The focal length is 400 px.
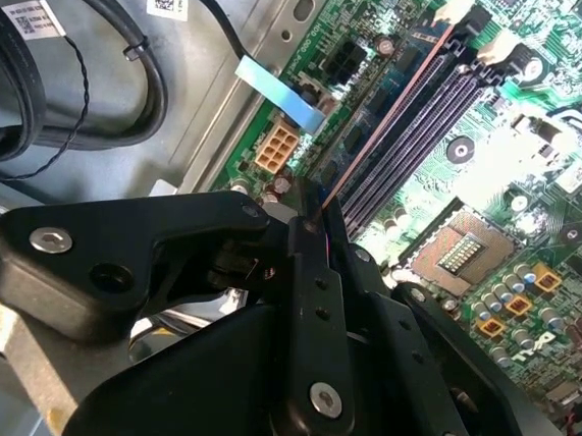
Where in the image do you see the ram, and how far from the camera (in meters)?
(389, 115), 0.152 meters

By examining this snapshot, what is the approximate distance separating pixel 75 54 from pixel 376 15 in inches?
4.75

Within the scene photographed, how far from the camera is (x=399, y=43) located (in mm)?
146

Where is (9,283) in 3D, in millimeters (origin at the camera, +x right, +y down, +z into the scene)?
(-45, 10, 64)

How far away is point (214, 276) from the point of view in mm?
107

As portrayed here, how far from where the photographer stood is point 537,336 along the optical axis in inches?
8.79

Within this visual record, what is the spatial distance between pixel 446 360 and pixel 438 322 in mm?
11

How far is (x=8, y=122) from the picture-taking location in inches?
6.94

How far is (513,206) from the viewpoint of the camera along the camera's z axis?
0.598ft

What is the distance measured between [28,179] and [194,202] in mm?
135

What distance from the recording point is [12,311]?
0.215ft

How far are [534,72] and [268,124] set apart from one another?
106mm

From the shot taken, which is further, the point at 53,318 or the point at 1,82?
the point at 1,82

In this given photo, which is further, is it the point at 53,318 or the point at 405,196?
the point at 405,196

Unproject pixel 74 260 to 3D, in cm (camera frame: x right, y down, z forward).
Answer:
(-3.6, 0.7, 6.8)

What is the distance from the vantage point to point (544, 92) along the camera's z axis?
0.157 metres

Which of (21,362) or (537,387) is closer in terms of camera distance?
(21,362)

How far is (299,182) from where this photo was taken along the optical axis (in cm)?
15.9
